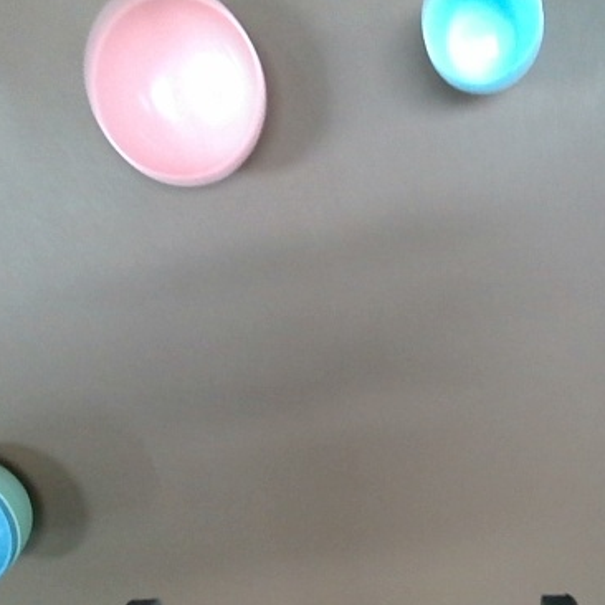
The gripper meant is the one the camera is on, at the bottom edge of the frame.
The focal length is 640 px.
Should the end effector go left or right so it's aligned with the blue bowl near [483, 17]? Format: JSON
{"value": "right"}

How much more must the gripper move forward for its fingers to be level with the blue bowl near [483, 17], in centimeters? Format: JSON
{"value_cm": 34.0}

